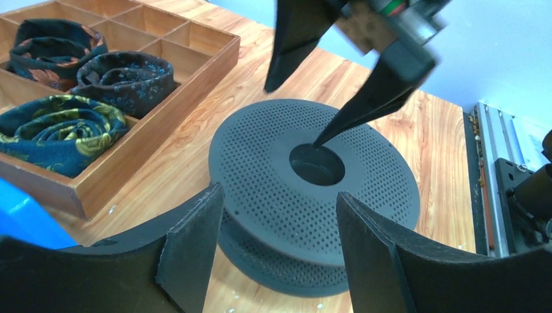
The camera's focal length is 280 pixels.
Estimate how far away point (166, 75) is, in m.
0.292
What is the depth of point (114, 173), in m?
0.255
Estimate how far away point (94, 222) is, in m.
0.247
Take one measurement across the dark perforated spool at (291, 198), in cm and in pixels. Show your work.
Actual span ≈ 20.4 cm
Endpoints: (228, 256), (371, 127)
Span in pixels = √((371 − 228)² + (256 − 127)²) = 193 px
